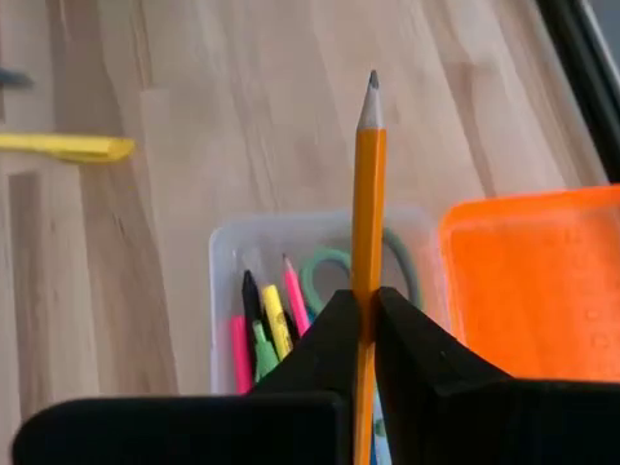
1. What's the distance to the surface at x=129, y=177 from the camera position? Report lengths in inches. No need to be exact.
approx. 11 in
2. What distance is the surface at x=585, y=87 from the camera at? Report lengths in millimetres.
approx. 304 mm
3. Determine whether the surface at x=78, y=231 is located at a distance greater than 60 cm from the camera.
nope
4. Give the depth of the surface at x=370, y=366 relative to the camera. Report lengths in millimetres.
approx. 94 mm
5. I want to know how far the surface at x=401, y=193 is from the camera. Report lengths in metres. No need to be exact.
approx. 0.29 m
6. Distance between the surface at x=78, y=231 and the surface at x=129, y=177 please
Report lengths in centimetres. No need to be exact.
approx. 5 cm
